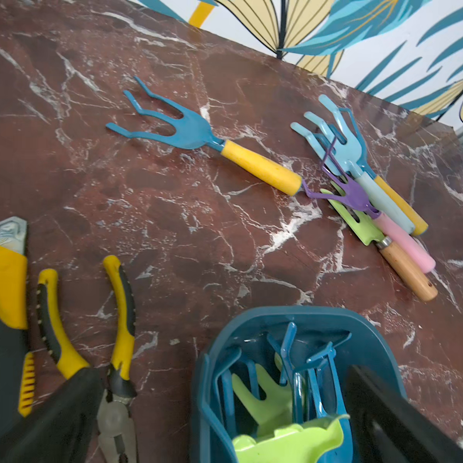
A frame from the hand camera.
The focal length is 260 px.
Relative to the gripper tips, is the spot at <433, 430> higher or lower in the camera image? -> lower
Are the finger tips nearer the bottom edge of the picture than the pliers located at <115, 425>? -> no
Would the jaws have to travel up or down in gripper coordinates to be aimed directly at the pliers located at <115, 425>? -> down
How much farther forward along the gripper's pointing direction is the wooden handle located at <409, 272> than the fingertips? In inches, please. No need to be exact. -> 8 inches
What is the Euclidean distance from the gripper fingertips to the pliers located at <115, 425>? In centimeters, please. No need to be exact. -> 12 centimeters
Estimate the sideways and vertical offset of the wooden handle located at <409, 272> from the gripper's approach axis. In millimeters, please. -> 239 millimeters to the right / 106 millimeters down
